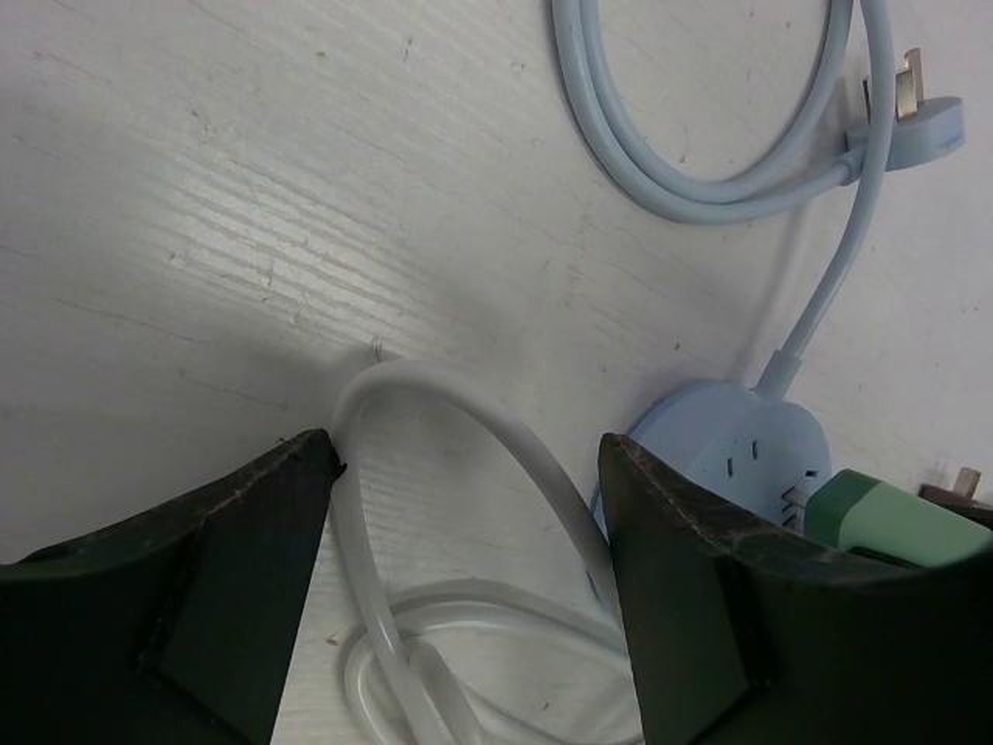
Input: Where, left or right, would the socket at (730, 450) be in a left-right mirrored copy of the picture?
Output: left
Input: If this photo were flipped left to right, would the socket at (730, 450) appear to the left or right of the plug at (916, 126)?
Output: right
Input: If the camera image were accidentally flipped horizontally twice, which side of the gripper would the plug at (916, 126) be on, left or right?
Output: right
